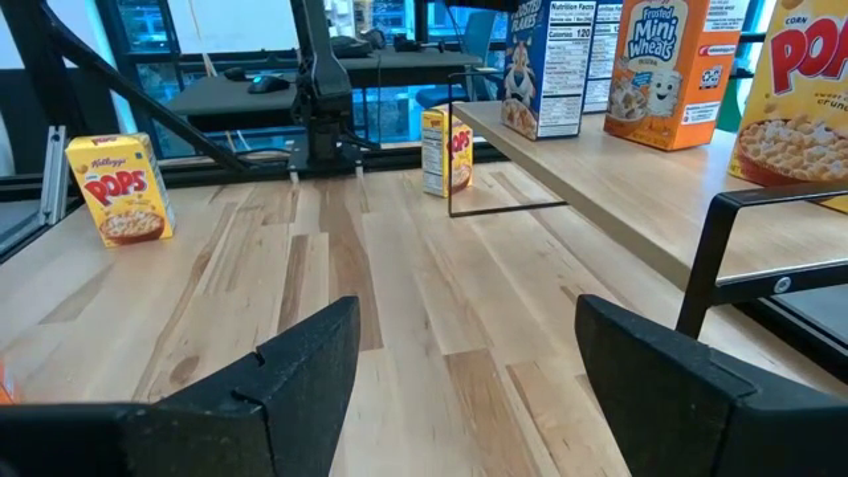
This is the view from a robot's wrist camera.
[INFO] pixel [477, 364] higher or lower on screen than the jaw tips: lower
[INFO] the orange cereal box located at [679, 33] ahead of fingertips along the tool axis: 225 millimetres
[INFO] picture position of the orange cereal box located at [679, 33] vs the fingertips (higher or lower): higher
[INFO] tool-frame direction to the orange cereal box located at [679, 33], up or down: up
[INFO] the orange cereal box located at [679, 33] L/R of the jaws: right
